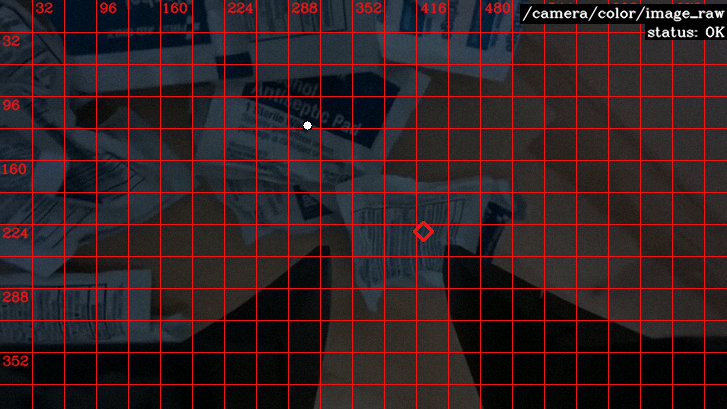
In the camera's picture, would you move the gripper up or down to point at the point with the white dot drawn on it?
Go up to aim at the point with the white dot drawn on it.
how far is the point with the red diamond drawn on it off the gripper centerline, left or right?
Estimate: 0.9 centimeters right.
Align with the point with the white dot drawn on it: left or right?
That's left.
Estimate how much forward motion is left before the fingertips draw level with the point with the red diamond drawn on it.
1.5 centimeters from the fingertips.
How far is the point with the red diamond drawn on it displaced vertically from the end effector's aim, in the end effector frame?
Shift 0.5 centimeters up to line up.
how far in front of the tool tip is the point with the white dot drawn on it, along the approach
0.8 centimeters in the pointing direction.
